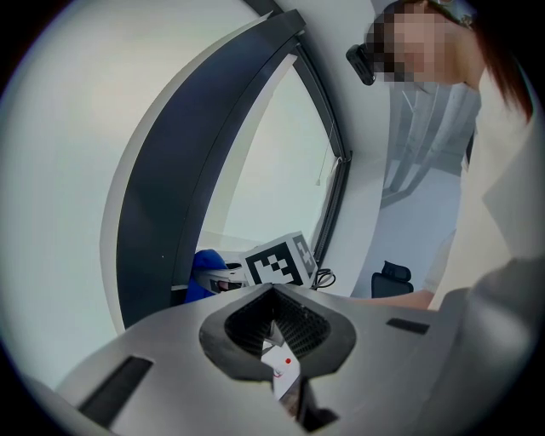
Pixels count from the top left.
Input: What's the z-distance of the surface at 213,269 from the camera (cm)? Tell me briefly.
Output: 19.5 cm, roughly.
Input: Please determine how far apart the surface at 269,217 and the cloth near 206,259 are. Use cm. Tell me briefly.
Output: About 28.5 cm apart.
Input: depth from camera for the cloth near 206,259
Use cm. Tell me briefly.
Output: I'd estimate 19.9 cm.
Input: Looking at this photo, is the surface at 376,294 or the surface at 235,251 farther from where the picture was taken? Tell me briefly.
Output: The surface at 376,294 is more distant.
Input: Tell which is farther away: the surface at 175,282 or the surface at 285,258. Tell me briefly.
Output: the surface at 175,282
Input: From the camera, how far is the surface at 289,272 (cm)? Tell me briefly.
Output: Depth: 13.3 cm.
